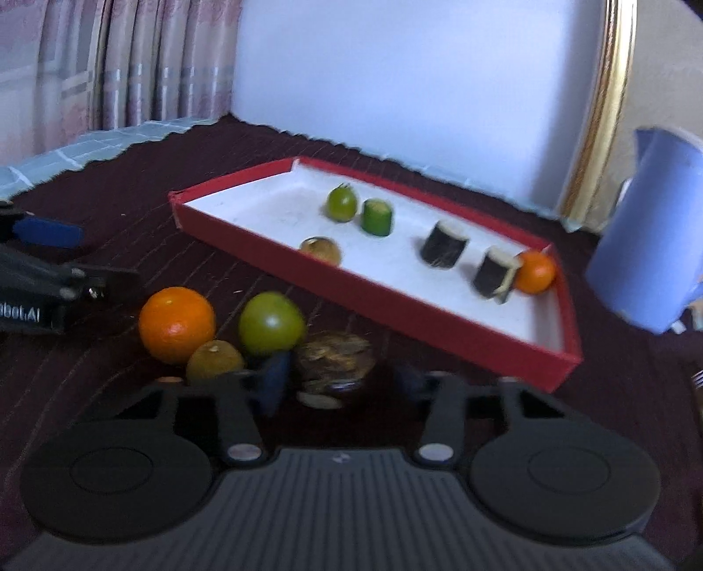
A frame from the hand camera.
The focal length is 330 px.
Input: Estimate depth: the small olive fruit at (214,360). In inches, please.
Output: 5.3 inches
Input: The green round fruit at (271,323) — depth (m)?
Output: 0.154 meters
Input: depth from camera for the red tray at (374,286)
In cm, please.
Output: 19.0 centimeters
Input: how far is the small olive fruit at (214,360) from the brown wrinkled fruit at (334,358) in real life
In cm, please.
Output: 5.3 centimeters
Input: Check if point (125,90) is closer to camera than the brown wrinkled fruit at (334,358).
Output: no
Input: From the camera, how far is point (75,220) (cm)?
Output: 24.9 centimeters
